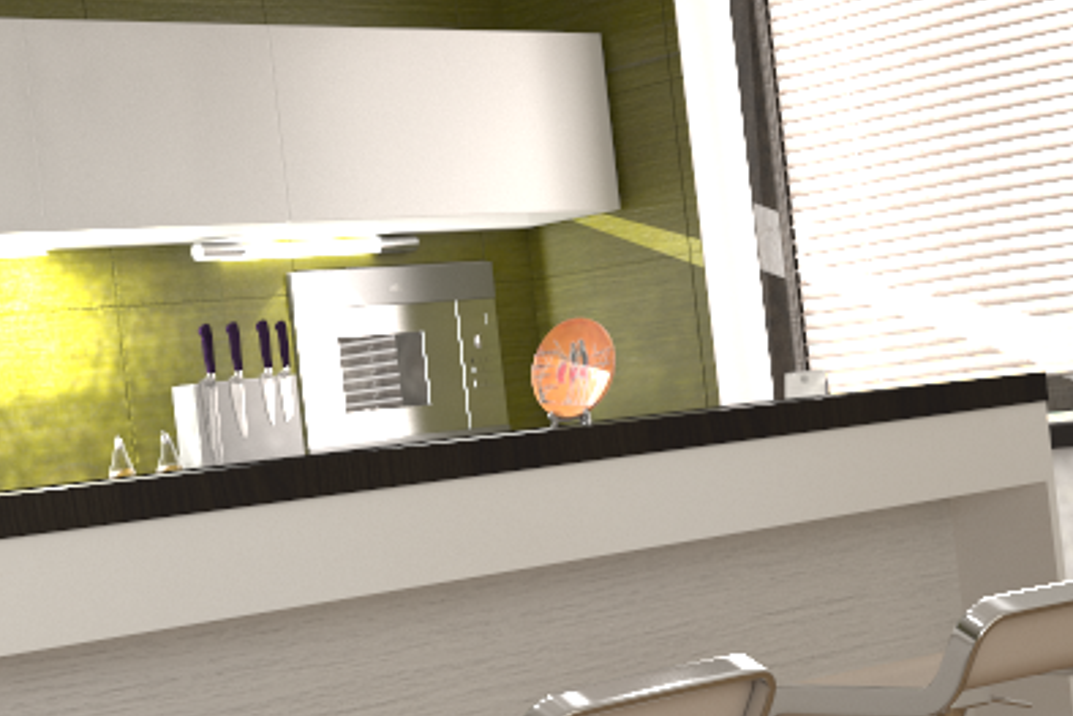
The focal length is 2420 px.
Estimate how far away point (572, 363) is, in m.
4.287
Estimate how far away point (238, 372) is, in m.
5.338
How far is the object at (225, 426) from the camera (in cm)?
539.3
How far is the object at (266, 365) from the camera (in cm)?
539.9
